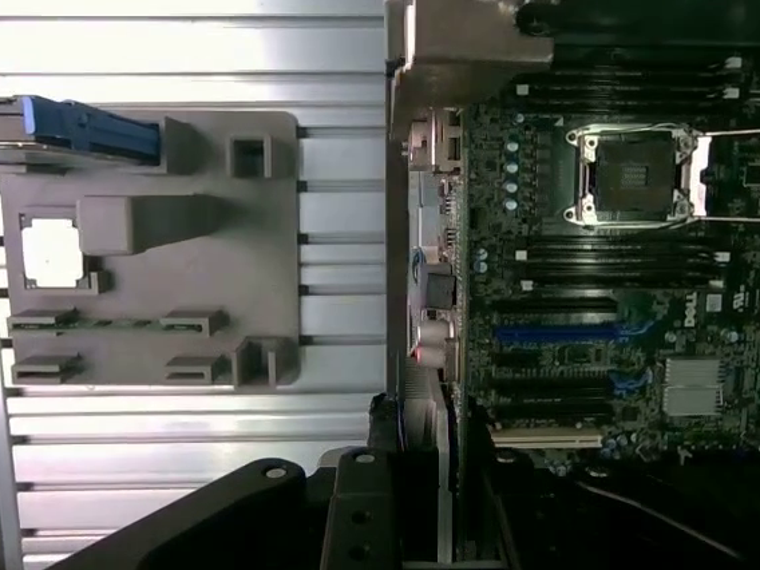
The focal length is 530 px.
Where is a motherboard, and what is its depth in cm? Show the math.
Position in the image: (636, 192)
Opposite edges: (635, 458), (643, 57)
Apparent size = √((643 − 635)² + (458 − 57)²) = 401 px
Real size ≈ 30.2 cm
Distance = focal length × real size / apparent size = 530 × 30.2 / 401 = 39.9 cm
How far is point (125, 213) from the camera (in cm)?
25.2
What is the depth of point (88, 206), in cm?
25.2
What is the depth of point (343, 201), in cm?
40.0
